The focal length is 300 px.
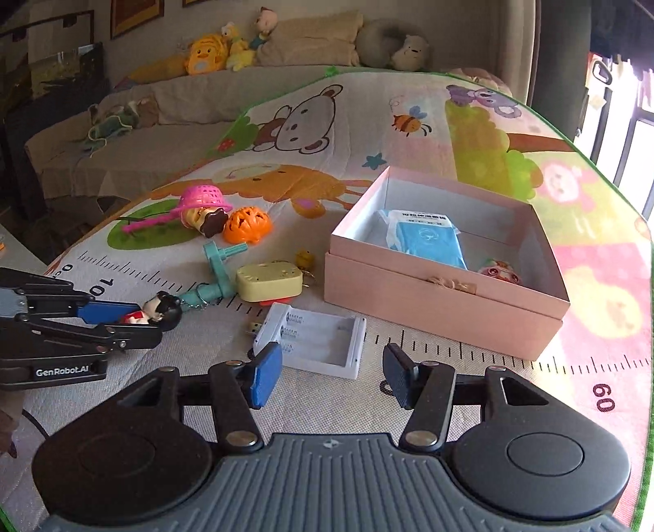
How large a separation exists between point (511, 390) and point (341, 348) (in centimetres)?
15.3

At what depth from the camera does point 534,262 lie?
0.273 metres

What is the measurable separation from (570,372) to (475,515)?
0.264m

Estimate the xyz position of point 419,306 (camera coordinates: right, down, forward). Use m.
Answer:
(0.069, 0.023, 0.231)

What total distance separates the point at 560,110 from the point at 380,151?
0.776 meters

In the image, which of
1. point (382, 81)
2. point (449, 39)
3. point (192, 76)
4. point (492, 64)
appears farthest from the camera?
point (192, 76)

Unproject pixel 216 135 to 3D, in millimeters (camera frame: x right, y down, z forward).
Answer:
(-463, -569, 1076)

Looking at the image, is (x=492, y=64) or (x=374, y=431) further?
(x=492, y=64)

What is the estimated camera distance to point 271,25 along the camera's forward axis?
3.585 feet

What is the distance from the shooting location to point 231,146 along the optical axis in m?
0.766

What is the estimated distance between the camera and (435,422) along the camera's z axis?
6.1cm

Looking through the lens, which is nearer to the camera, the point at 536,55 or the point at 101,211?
the point at 536,55

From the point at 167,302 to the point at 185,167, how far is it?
0.741 m

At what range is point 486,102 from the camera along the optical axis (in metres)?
0.466

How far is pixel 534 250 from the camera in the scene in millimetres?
280

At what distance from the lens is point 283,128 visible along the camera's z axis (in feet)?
2.359

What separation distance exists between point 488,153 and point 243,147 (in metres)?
0.609

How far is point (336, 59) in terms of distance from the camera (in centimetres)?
103.2

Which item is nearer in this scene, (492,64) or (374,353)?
(374,353)

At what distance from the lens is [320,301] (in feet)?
0.891

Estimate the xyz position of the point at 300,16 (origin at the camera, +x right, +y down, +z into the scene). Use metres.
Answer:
(-0.149, -1.251, 1.065)

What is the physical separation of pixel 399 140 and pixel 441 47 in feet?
3.033

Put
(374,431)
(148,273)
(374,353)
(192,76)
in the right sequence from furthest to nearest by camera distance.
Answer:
(192,76) > (148,273) > (374,353) > (374,431)
